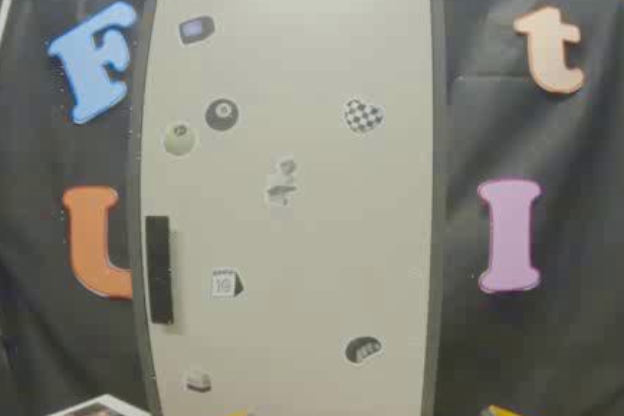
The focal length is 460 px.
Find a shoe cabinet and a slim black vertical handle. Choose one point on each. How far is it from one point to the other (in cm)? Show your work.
Shoe cabinet: at (289, 239), depth ≈ 53.4 cm
Slim black vertical handle: at (158, 269), depth ≈ 52.6 cm
Difference across the image ≈ 16.7 cm
Depth difference = 53.4 - 52.6 = 0.8 cm
Total distance = sqrt(difference across the image^2 + depth difference^2) = sqrt(16.7^2 + 0.8^2) = 16.7 cm
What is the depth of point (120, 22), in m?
1.043
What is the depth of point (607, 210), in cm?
108.8
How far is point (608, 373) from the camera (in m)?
1.132
